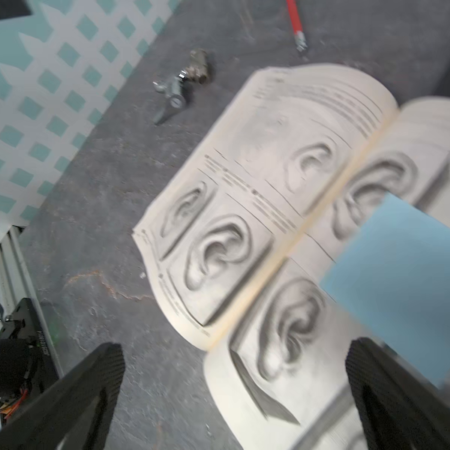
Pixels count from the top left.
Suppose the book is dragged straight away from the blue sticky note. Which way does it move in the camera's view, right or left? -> left
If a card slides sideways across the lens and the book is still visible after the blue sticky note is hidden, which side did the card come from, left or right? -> right
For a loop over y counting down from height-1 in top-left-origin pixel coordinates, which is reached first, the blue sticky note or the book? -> the blue sticky note
